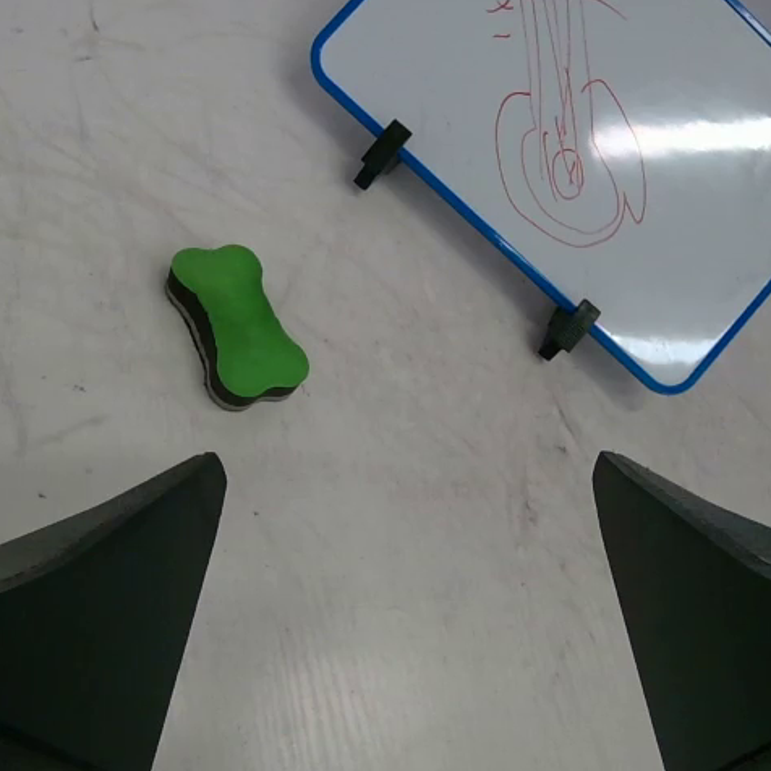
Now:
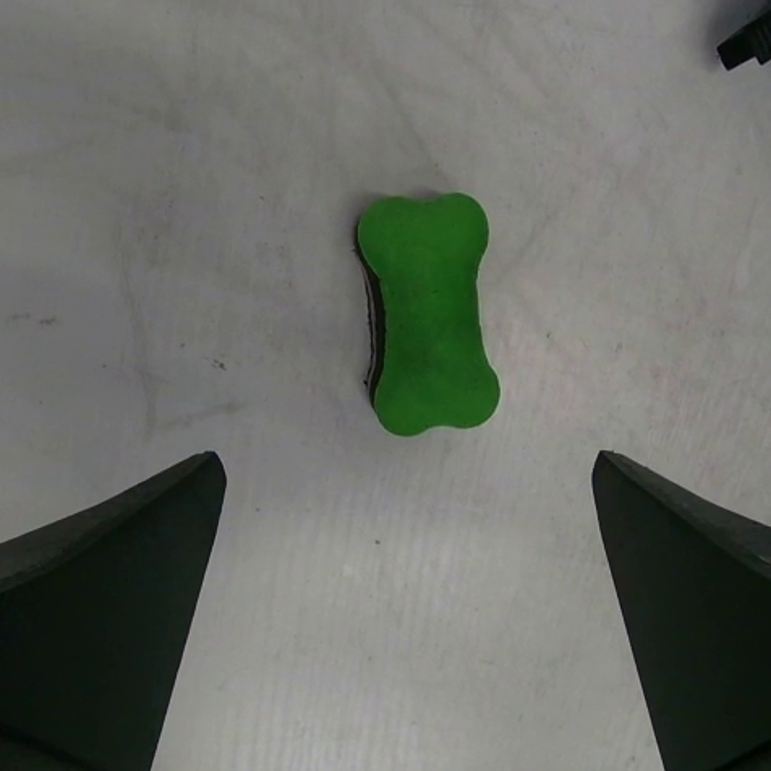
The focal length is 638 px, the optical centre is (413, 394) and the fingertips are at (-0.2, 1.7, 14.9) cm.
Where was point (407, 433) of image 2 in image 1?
[251, 397]
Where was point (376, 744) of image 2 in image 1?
[326, 729]
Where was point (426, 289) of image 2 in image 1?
[231, 298]
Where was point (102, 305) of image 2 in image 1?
out of view
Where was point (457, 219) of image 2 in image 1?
[237, 257]
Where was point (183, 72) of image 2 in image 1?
[15, 206]
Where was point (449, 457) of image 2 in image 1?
[289, 434]
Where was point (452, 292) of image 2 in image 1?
[250, 298]
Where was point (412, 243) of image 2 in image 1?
[212, 272]
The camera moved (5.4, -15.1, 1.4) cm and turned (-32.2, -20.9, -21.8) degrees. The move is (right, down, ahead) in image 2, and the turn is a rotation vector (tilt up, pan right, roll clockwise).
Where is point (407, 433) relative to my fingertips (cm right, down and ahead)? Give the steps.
Match in image 1: (251, 397)
Lens distortion: small
With the camera's turn undone = (251, 397) rotated by (32.2, 20.9, 21.8) degrees = (571, -21)
Disparity in y = -21 - 433 = -454 px
Pixels from centre = -21 - 394 = -415 px
Depth = (focal length · move down - pixels from centre · move ahead) / disparity = (638 · (-15.1) - (-415) · 1.4) / (-454) = (-9633.8 - (-581)) / (-454) = -9052.8 / (-454) = 19.9 cm
Right of the camera = (x - centre x) · depth / focal length = (407 - 413) · 19.9 / 638 = -0.2 cm
Down from the camera = (y - centre y) · depth / focal length = (433 - 394) · 19.9 / 638 = 1.2 cm
Offset = (right, down, depth) - fingertips = (-0.2, 1.2, 19.9) - (-0.2, 1.7, 14.9) = (0.0, -0.5, 5.0) cm
Is that point where the fingertips would close? no
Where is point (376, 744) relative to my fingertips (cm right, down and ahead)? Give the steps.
Match in image 1: (326, 729)
Lens distortion: small
With the camera's turn undone = (326, 729) rotated by (32.2, 20.9, 21.8) degrees = (518, 341)
Disparity in y = 341 - 744 = -403 px
Pixels from centre = 341 - 394 = -53 px
Depth = (focal length · move down - pixels from centre · move ahead) / disparity = (638 · (-15.1) - (-53) · 1.4) / (-403) = (-9633.8 - (-74.2)) / (-403) = -9559.6 / (-403) = 23.7 cm
Right of the camera = (x - centre x) · depth / focal length = (376 - 413) · 23.7 / 638 = -1.4 cm
Down from the camera = (y - centre y) · depth / focal length = (744 - 394) · 23.7 / 638 = 13.0 cm
Offset = (right, down, depth) - fingertips = (-1.4, 13.0, 23.7) - (-0.2, 1.7, 14.9) = (-1.2, 11.3, 8.8) cm
Is that point where the fingertips would close? no
